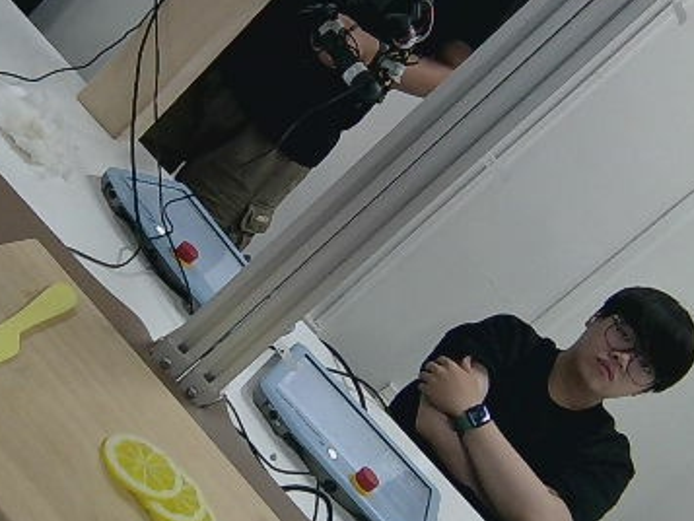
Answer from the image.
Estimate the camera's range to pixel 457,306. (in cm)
266.1 centimeters
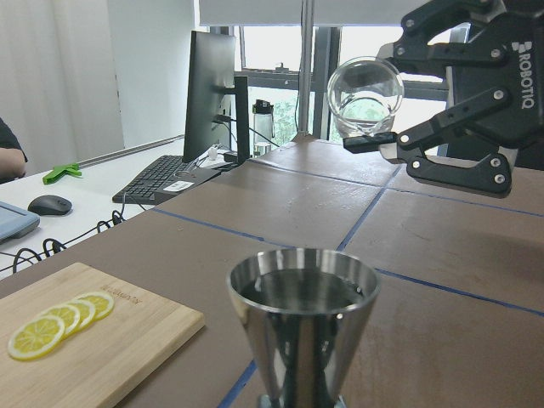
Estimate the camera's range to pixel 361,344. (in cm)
47.4 centimeters
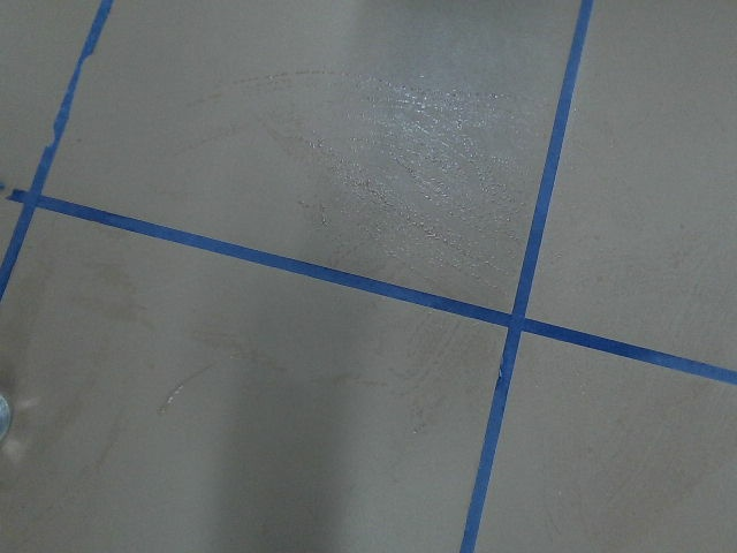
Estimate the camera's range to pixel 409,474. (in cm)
39.9 centimeters
